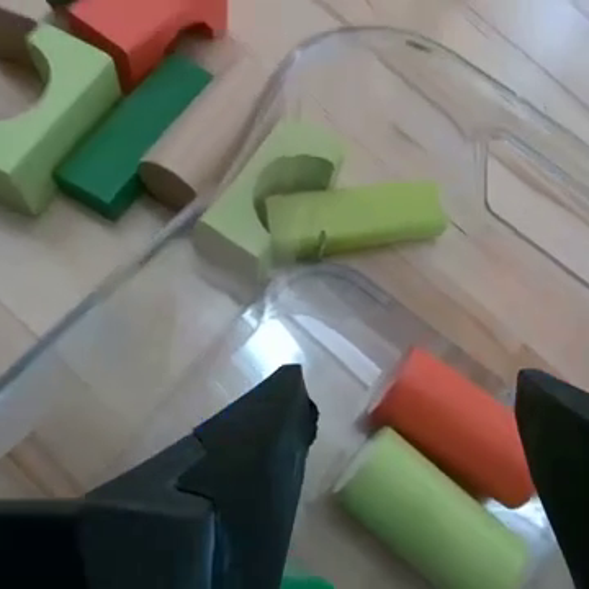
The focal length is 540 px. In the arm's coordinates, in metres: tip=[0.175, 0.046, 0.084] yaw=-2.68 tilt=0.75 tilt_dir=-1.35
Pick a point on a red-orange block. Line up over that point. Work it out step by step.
Red-orange block: at (133, 30)
Spot straight below the gripper: (342, 438)
Error right in the image ≈ -0.090 m
Error up in the image ≈ 0.147 m
Image right, in the arm's axes = (cos(yaw), sin(yaw)) = (cos(-2.68), sin(-2.68)) = (-0.895, -0.445)
Image up, in the arm's axes = (-sin(yaw), cos(yaw)) = (0.445, -0.895)
Move = error right · image right + error up · image up = -0.090 · (-0.895, -0.445) + 0.147 · (0.445, -0.895) = (0.146, -0.092) m
New position = tip + move = (0.175, 0.046) + (0.146, -0.092) = (0.321, -0.046) m
Distance to move = √(0.146² + (-0.092)²) = 0.173 m
Lined up to begin with (within 0.02 m)? 0.173 ≥ 0.02, so no
